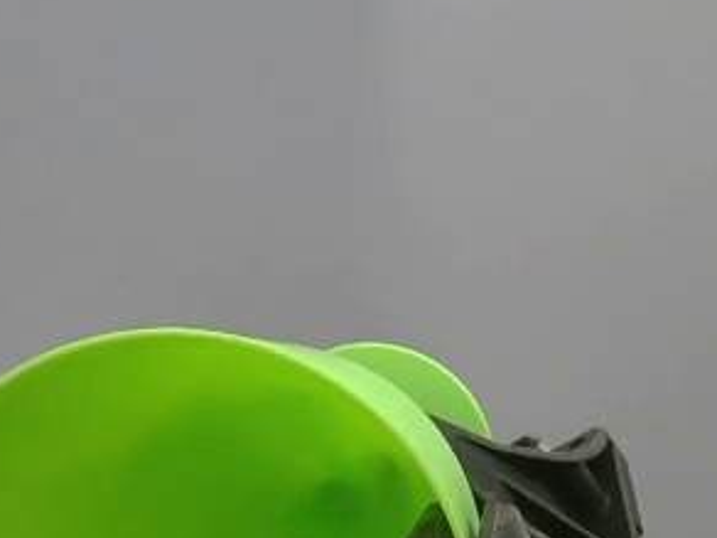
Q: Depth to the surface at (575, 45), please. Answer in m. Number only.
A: 0.625
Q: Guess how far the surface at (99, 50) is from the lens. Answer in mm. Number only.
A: 712
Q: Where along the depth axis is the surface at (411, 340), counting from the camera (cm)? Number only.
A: 66.9
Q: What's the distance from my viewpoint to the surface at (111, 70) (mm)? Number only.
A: 711
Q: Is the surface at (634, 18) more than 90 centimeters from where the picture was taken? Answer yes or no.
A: No.
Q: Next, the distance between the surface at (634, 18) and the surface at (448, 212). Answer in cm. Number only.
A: 17.1
